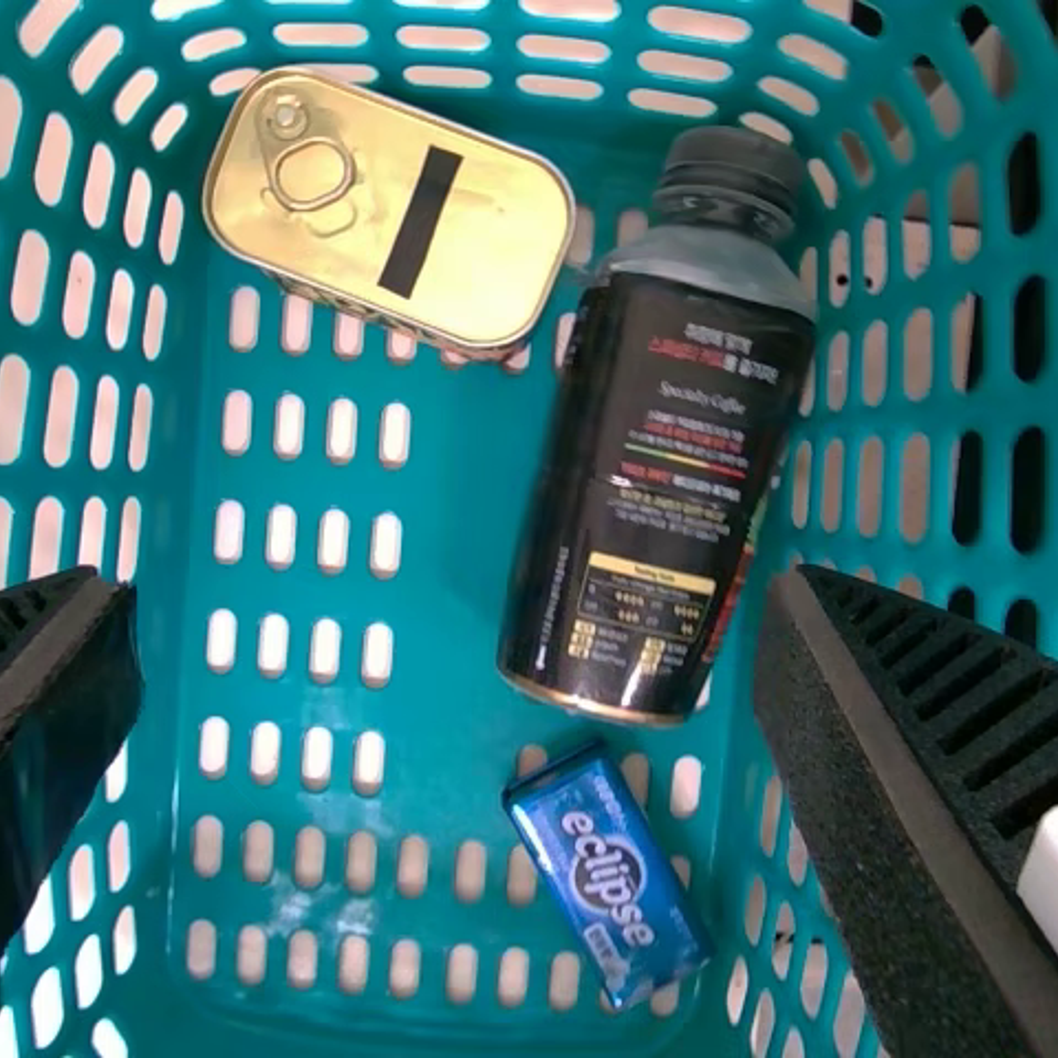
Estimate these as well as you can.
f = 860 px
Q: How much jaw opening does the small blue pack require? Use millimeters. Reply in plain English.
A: The small blue pack: about 37 mm.
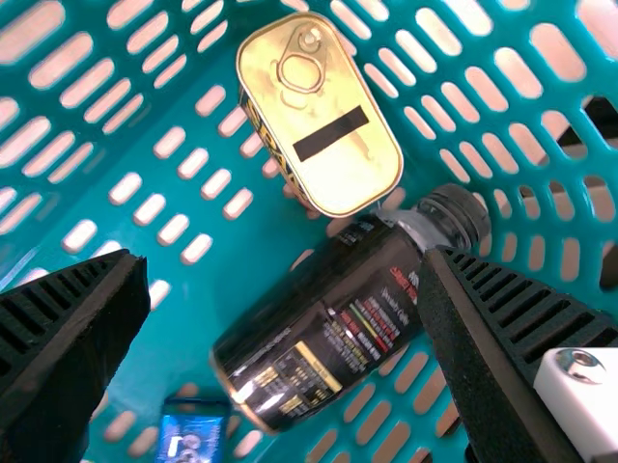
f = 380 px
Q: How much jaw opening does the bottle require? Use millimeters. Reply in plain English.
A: The bottle: about 68 mm.
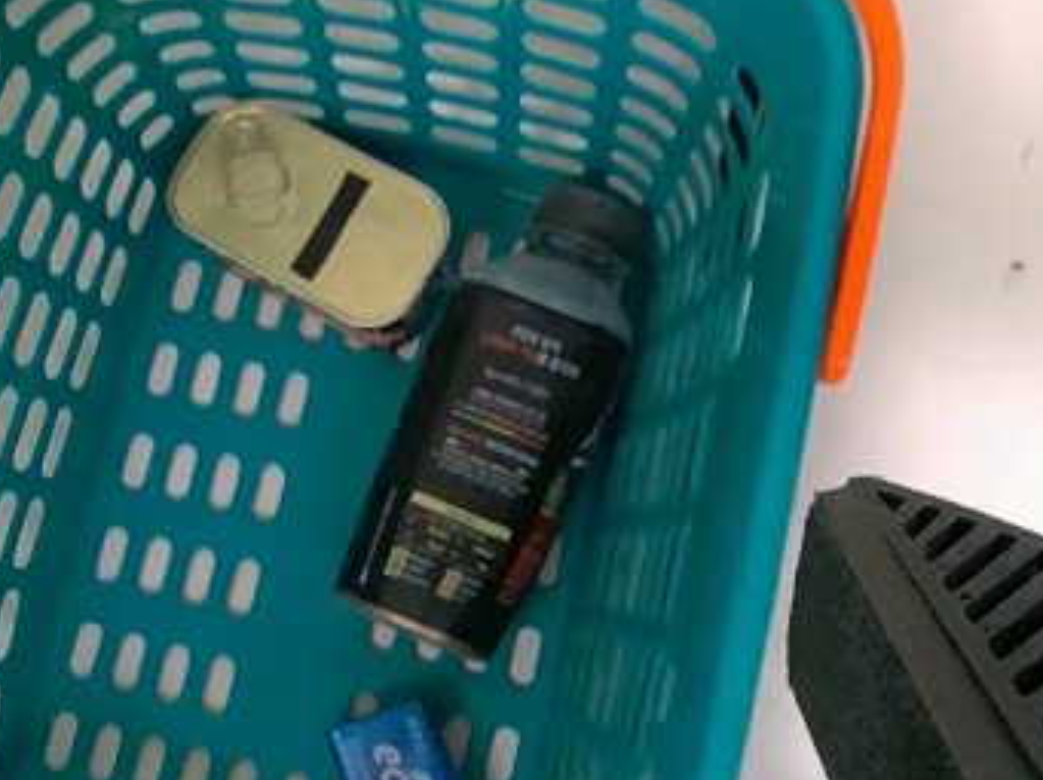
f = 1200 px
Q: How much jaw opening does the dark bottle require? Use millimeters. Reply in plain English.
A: The dark bottle: about 63 mm.
